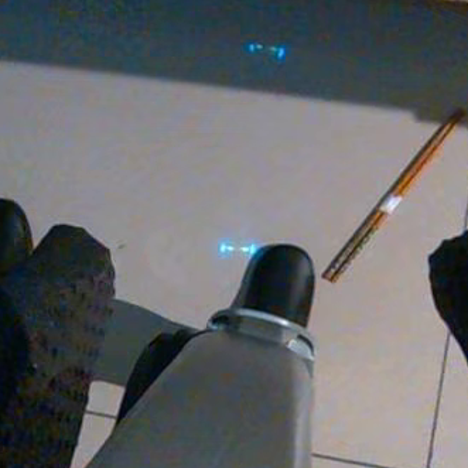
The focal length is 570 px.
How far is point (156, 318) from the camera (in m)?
0.63
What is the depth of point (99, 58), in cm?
63.8
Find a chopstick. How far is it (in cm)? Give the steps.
Location: (396, 197)
Endpoints: (327, 280), (461, 109)
Size in pixels = √((461 - 327)² + (280 - 109)²) = 217 px
Physical size ≈ 22.9 cm
Depth = focal length × physical size / size in pixels = 570 × 22.9 / 217 = 60.2 cm
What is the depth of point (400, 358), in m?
0.58
